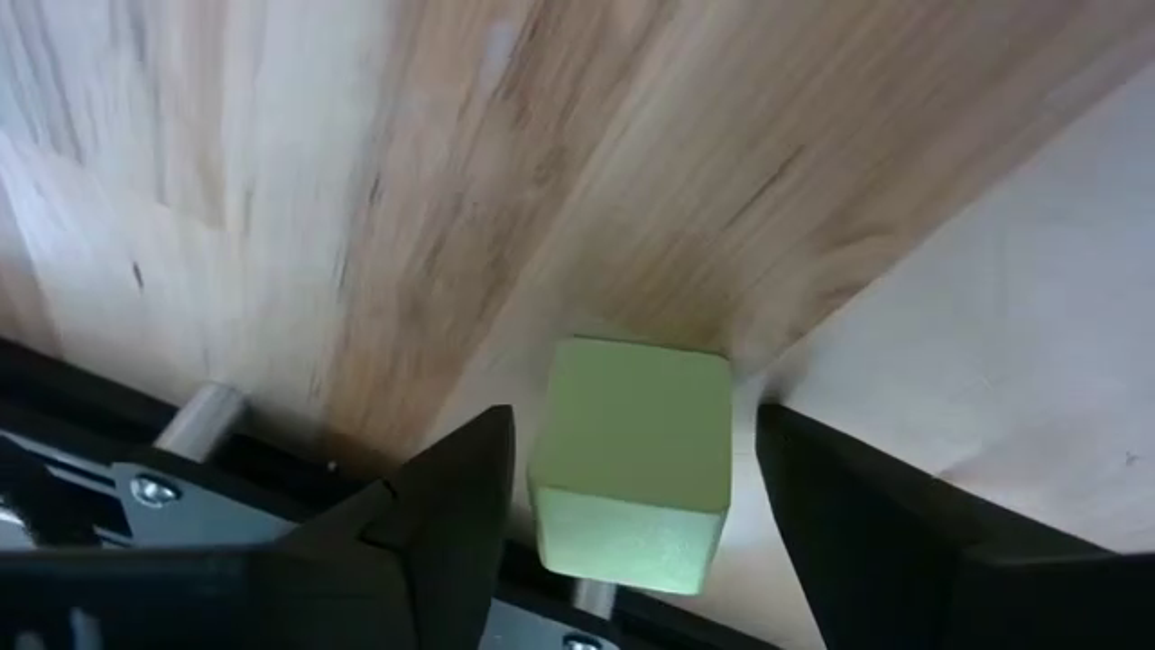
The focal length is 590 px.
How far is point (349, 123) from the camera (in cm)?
8.3
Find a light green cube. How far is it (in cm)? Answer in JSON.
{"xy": [636, 459], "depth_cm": 8.7}
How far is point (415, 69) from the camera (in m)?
0.075
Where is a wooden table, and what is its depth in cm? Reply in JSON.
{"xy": [452, 181], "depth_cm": 8.6}
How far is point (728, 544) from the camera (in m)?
0.147
